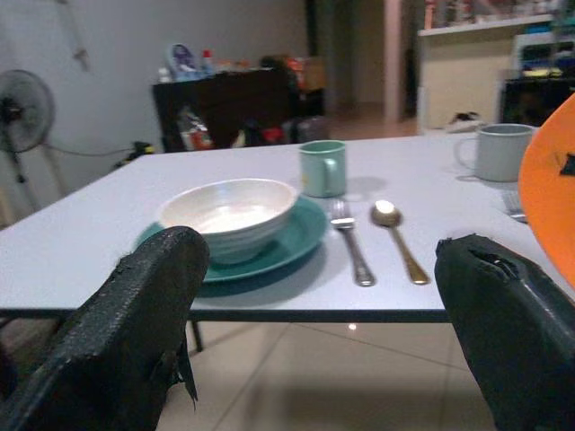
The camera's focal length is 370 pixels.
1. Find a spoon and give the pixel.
(399, 242)
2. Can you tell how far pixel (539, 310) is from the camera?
0.063 meters from the camera.
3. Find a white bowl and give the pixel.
(228, 215)
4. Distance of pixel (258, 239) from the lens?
0.378 meters, roughly.
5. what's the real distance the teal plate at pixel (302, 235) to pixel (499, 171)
Approximately 0.363 meters.
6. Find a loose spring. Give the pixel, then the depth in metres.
I can't spot any loose spring.
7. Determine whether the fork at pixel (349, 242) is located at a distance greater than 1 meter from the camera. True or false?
False
